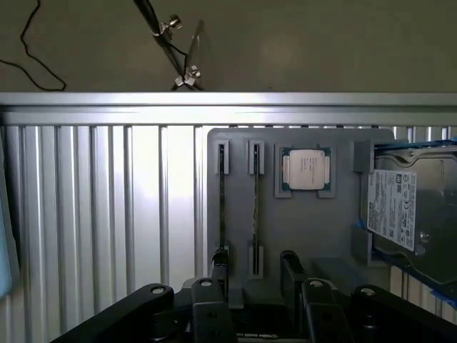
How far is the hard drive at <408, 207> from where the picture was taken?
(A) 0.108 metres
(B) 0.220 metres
B
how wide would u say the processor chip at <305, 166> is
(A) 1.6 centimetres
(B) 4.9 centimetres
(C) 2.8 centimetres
B
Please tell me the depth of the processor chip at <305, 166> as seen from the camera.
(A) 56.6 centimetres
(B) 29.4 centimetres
B
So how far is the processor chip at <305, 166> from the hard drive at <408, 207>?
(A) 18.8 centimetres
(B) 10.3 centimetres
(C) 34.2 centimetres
B
